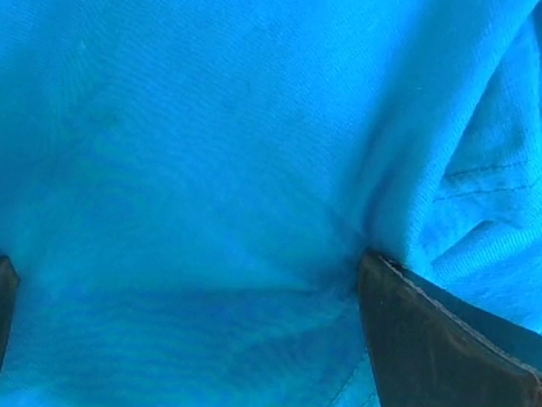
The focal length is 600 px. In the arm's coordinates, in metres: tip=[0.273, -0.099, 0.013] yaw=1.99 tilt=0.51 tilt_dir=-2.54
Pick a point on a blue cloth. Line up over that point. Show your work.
Blue cloth: at (175, 68)
Spot straight below the gripper: (183, 272)
Gap right in the picture ≈ 0.000 m
Gap up in the picture ≈ 0.051 m
Picture right, in the arm's axes = (cos(yaw), sin(yaw)) = (cos(1.99), sin(1.99)) = (-0.407, 0.913)
Picture up, in the arm's axes = (-sin(yaw), cos(yaw)) = (-0.913, -0.407)
Move = gap right × picture right + gap up × picture up = 0.000 × (-0.407, 0.913) + 0.051 × (-0.913, -0.407) = (-0.047, -0.021) m
New position = tip + move = (0.273, -0.099) + (-0.047, -0.021) = (0.226, -0.120) m
Length of the move = √((-0.047)² + (-0.021)²) = 0.051 m
Lined up before the move (within 0.02 m)? 0.051 ≥ 0.02, so no
